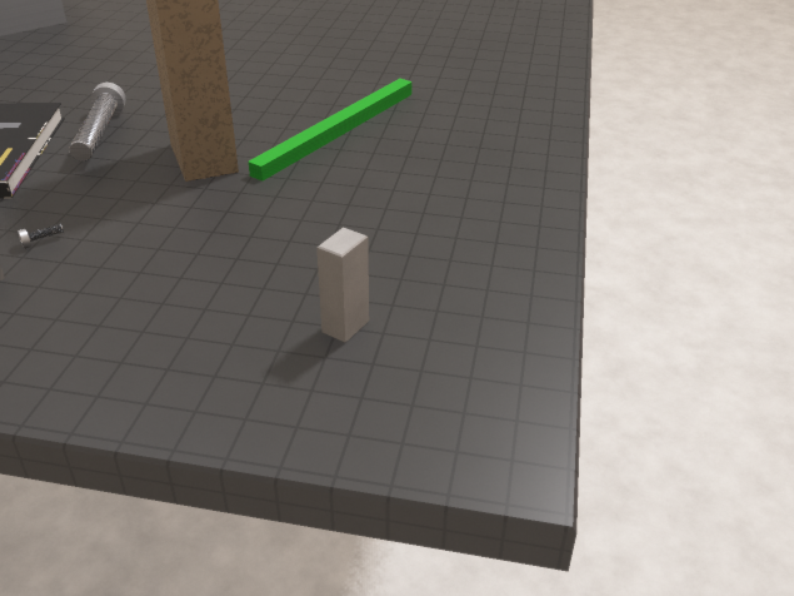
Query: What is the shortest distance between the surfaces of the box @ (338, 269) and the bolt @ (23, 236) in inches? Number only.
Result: 7
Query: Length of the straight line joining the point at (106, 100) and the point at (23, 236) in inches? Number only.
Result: 7
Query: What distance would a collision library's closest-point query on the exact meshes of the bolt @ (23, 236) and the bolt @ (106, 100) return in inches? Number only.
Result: 3
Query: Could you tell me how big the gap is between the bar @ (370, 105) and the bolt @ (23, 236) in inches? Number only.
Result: 5
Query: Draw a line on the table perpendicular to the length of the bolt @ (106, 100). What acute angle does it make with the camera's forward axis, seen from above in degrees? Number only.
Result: 87
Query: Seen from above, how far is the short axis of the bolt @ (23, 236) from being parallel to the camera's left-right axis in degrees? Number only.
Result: 56
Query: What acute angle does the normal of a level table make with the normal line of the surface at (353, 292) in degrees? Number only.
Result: 90
